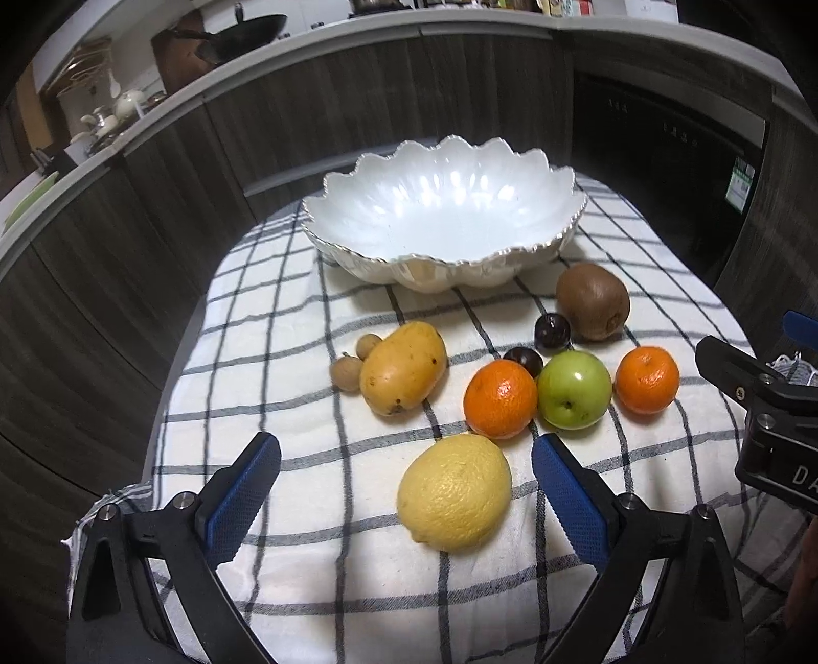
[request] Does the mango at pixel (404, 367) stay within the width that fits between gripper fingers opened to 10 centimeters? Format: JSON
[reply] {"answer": true}
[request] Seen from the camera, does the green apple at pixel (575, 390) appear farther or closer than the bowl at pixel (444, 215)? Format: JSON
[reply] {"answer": "closer"}
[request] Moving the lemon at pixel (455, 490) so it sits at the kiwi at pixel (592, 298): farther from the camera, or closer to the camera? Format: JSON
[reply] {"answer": "farther"}
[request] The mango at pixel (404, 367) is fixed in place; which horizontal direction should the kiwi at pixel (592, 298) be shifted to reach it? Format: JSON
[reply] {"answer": "left"}
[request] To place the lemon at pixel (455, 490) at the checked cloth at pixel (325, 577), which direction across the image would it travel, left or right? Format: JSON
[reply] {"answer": "left"}
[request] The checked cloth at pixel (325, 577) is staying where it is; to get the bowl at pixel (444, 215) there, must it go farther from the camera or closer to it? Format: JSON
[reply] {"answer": "closer"}
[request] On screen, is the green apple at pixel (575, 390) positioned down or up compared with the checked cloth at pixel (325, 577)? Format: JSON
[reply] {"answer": "up"}
